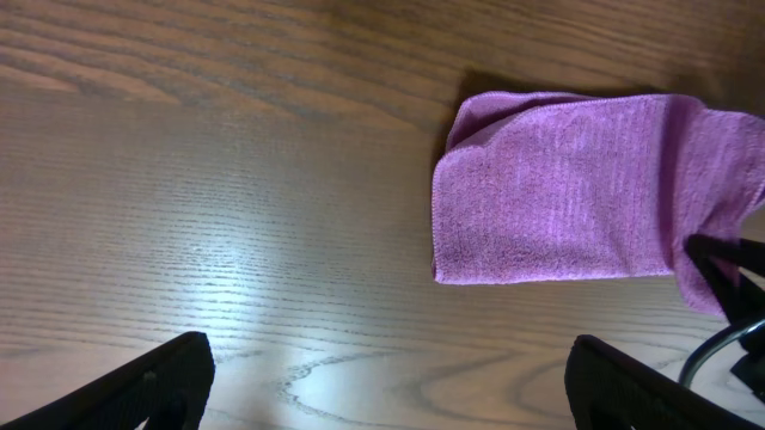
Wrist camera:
The Euclidean distance from the gripper fingertips to the purple terry cloth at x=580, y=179 is 26 centimetres.
